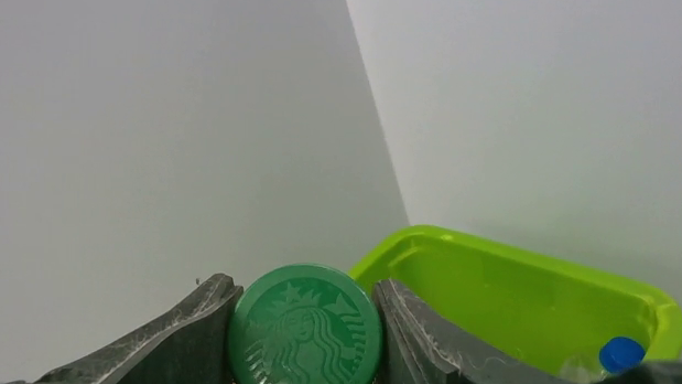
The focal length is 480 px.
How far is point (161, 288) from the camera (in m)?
0.554
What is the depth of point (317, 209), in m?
0.640
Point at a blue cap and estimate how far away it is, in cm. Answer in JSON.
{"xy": [624, 352], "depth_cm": 37.8}
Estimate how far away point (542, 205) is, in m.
0.519
